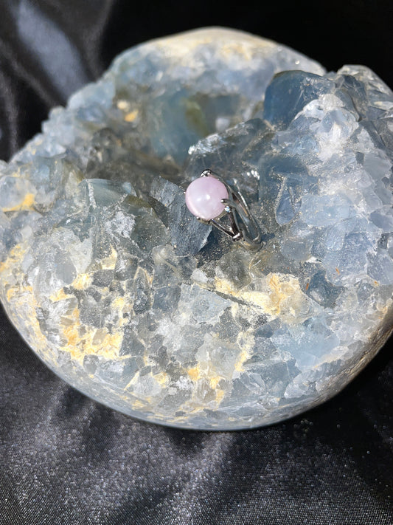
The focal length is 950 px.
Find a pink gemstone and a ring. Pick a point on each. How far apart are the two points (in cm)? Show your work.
Pink gemstone: pixel (206, 197), depth ~ 17.9 cm
Ring: pixel (223, 205), depth ~ 18.0 cm
Gap across the image ~ 0.4 cm
Depth gap = 18.0 - 17.9 = 0.1 cm
Straight-line distance = sqrt(gap across the image**2 + depth gap**2) = sqrt(0.4**2 + 0.1**2) = 0.4 cm
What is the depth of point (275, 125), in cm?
20.0
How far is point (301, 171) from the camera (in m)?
0.18
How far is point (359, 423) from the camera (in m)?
0.21
